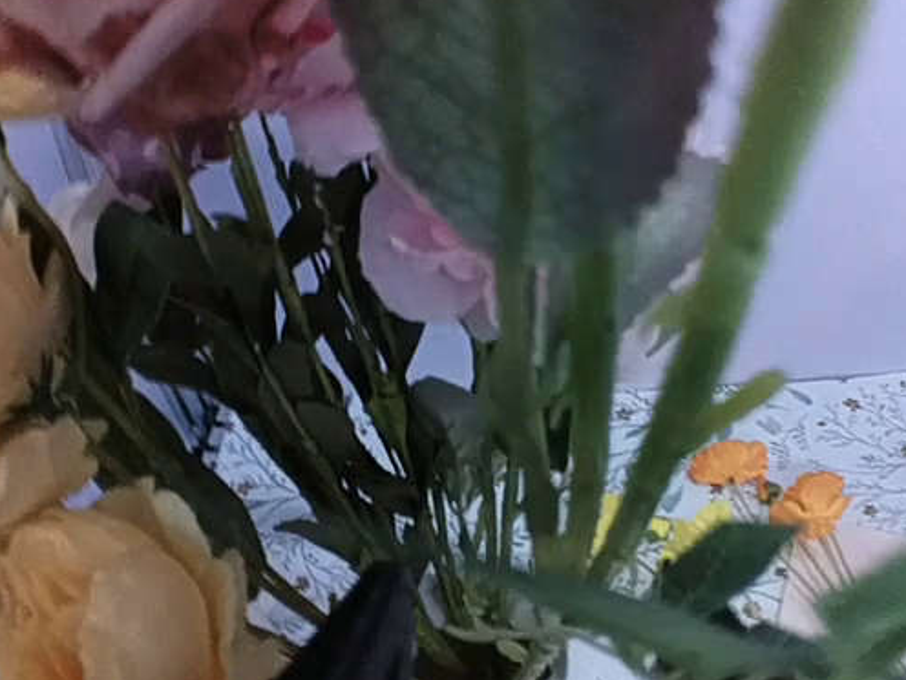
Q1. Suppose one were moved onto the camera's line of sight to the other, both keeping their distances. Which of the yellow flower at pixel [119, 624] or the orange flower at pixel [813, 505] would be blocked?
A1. The orange flower

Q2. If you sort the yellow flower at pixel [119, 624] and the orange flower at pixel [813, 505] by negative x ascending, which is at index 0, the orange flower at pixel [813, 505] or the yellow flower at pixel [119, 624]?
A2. The orange flower

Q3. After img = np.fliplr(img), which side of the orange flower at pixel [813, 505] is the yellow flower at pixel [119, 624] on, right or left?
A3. Right

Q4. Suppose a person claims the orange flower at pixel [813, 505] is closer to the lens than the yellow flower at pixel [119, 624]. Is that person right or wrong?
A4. Wrong

